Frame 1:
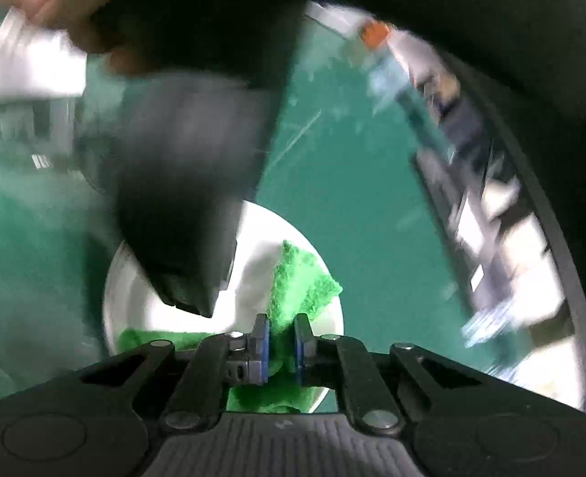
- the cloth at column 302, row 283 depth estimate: 14.5 cm
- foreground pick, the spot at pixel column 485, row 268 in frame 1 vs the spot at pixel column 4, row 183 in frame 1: the spot at pixel column 4, row 183 in frame 1
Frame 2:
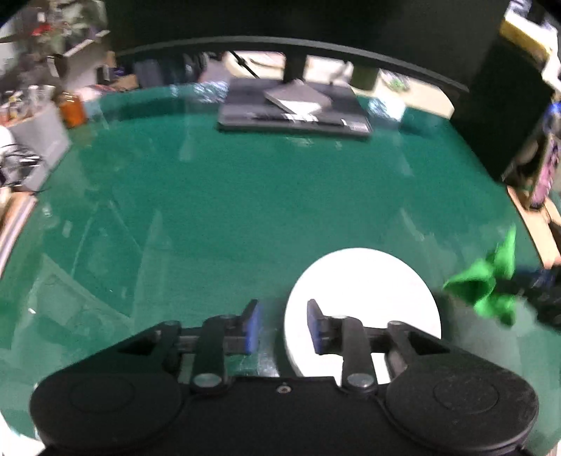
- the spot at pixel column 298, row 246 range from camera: 24.1 cm
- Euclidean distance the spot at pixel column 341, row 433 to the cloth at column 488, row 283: 20.1 cm
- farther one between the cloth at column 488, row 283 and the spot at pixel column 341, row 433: the cloth at column 488, row 283
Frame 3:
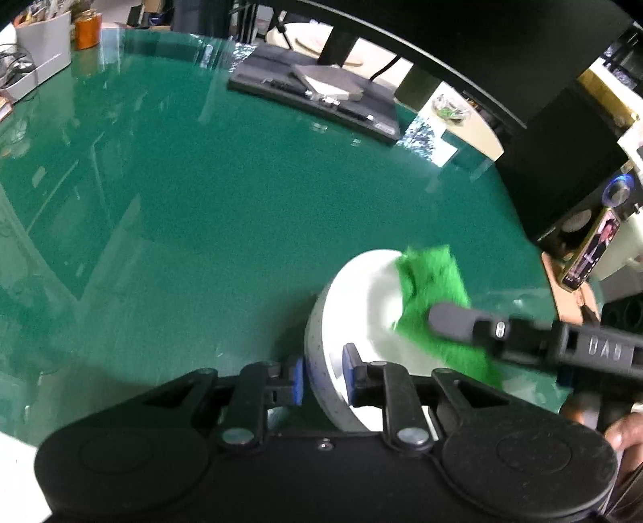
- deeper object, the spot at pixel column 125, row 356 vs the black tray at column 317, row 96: the black tray at column 317, row 96
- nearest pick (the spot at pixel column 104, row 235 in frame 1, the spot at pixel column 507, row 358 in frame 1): the spot at pixel column 104, row 235 in frame 1
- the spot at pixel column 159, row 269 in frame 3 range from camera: 16.7 cm
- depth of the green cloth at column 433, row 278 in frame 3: 15.4 cm
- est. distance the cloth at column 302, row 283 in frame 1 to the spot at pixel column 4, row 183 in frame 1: 18.0 cm
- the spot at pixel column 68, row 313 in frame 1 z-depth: 13.9 cm
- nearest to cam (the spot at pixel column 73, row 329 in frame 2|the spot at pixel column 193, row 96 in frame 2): the spot at pixel column 73, row 329 in frame 2
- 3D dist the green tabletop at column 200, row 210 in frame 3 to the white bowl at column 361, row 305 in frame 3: 13.3 cm
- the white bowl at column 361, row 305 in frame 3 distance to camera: 15.6 cm
